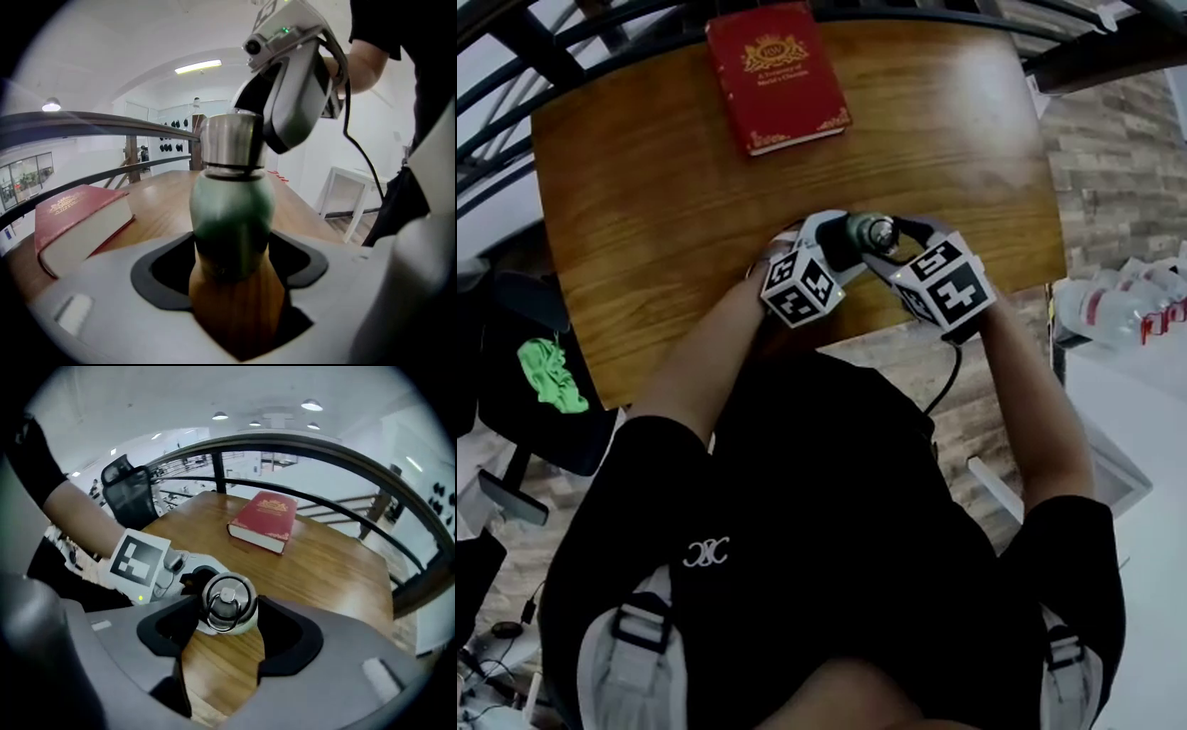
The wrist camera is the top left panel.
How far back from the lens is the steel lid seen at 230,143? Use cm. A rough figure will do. I'd estimate 7 cm.
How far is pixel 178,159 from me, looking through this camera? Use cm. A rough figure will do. About 83 cm from the camera.
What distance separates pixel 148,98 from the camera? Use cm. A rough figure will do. Its depth is about 232 cm.
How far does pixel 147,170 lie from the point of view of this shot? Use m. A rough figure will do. That's 3.23 m.
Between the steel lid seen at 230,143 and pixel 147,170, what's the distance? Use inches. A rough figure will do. Roughly 169 in.
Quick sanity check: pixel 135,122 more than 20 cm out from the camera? yes
